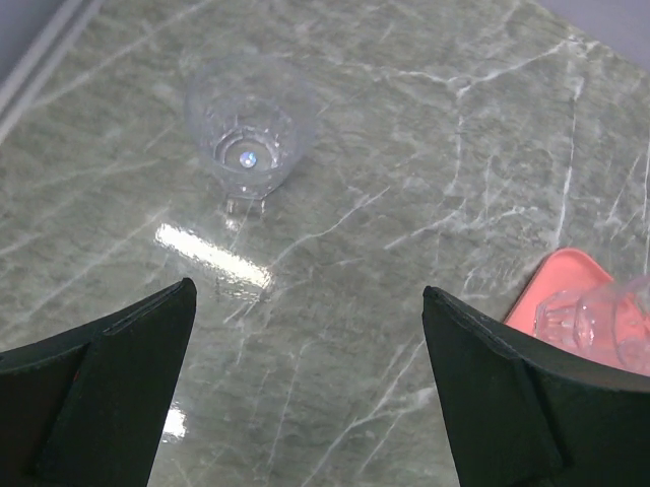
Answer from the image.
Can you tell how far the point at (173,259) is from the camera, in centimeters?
Looks like 31.3 cm.
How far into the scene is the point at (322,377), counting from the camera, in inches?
Estimated at 12.7 in.
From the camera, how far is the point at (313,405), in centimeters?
Its depth is about 31.7 cm.
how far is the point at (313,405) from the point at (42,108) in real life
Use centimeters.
I get 31.9 cm.
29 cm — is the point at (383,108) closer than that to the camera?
no
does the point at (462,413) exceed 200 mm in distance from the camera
no
